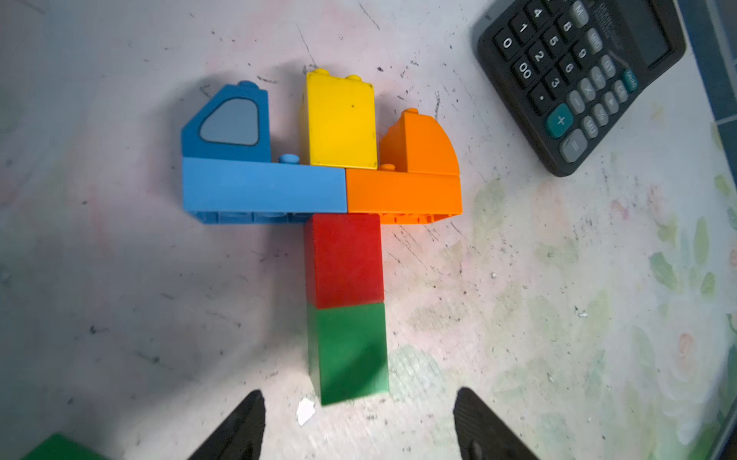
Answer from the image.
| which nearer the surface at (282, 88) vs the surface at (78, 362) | surface at (78, 362) |
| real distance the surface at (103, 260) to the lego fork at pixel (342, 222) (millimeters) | 103 |
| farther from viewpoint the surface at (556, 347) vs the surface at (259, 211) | surface at (556, 347) |
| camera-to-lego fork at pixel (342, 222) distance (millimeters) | 112 |
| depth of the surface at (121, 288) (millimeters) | 112 |
